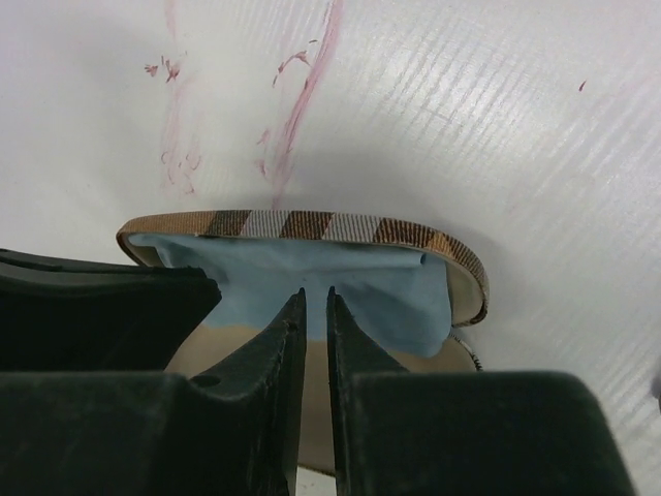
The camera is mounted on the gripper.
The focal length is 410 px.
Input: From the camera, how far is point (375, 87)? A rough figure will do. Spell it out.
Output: Sixteen centimetres
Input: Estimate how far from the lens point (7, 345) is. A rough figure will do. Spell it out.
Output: Eleven centimetres
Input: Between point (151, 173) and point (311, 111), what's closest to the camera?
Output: Point (311, 111)
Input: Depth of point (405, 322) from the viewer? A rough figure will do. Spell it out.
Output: Fifteen centimetres
